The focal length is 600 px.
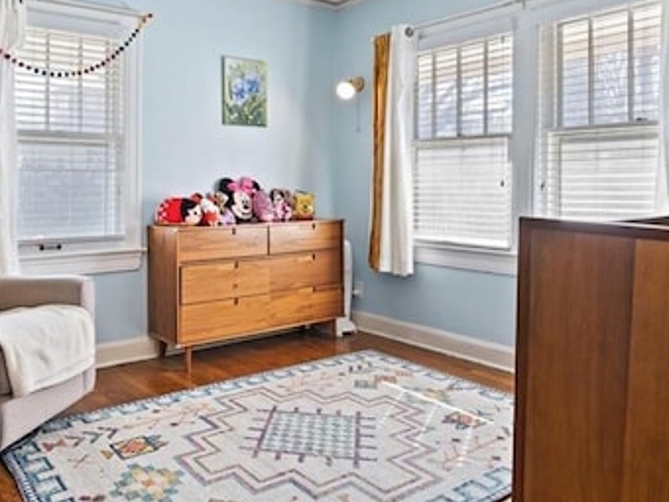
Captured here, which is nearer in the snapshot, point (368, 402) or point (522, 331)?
point (522, 331)

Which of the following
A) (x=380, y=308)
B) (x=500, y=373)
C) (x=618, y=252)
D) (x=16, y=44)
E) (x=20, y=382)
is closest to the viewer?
(x=618, y=252)

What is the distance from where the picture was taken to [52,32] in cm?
318

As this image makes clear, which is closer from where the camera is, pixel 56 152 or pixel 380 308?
pixel 56 152

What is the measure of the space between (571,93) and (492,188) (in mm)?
702

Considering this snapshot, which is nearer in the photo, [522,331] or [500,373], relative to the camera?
[522,331]

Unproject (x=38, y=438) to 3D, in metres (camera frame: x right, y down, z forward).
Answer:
(-1.25, 0.79, 2.47)

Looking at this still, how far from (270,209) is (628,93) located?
2097 millimetres

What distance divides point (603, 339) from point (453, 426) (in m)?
1.41

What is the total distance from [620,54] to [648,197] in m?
0.74

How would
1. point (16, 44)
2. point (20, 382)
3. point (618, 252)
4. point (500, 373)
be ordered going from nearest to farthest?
point (618, 252), point (20, 382), point (16, 44), point (500, 373)

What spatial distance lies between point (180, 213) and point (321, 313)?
48.4 inches

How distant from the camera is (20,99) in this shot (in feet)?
10.2

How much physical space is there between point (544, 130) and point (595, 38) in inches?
21.1

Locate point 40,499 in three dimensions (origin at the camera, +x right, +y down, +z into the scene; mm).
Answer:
(-1007, 844, 2022)

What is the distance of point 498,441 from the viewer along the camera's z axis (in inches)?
106

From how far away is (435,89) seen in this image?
4.01m

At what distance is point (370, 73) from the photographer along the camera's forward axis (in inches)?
171

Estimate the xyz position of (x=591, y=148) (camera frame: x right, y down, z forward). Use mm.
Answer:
(1339, -554, 3349)

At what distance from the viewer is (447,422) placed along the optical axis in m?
2.87

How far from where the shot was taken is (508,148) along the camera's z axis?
145 inches

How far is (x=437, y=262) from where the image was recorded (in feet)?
13.3

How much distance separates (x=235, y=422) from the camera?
9.01ft
